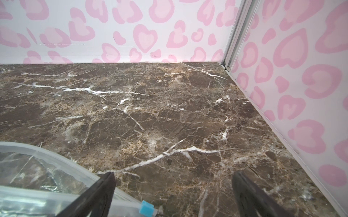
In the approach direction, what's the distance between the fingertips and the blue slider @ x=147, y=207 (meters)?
Roughly 0.015 meters.
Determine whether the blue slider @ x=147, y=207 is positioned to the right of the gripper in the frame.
Nope.
